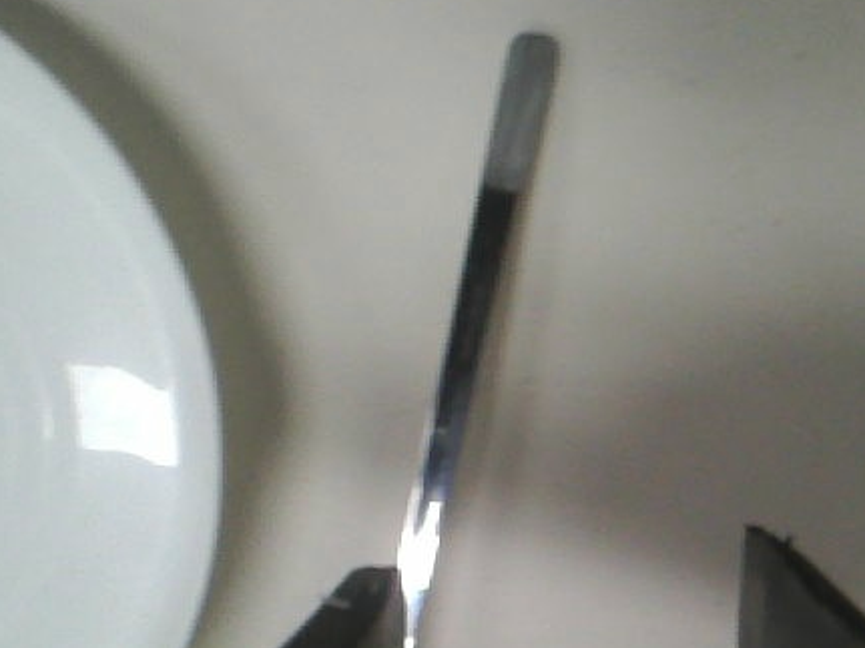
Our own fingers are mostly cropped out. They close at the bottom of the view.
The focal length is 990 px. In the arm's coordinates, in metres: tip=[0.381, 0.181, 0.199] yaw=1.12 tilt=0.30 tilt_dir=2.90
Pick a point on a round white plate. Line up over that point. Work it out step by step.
Round white plate: pixel (69, 382)
Spot straight below the gripper: (605, 499)
Error right in the image ≈ -0.100 m
Error up in the image ≈ 0.026 m
Image right, in the arm's axes = (cos(yaw), sin(yaw)) = (cos(1.12), sin(1.12)) = (0.436, 0.900)
Image up, in the arm's axes = (-sin(yaw), cos(yaw)) = (-0.900, 0.436)
Move = error right * image right + error up * image up = -0.100 * (0.436, 0.900) + 0.026 * (-0.900, 0.436) = (-0.067, -0.079) m
New position = tip + move = (0.381, 0.181) + (-0.067, -0.079) = (0.314, 0.102) m
Distance to move = sqrt((-0.067)^2 + (-0.079)^2) = 0.104 m
Lined up to begin with (within 0.02 m)? 0.104 >= 0.02, so no
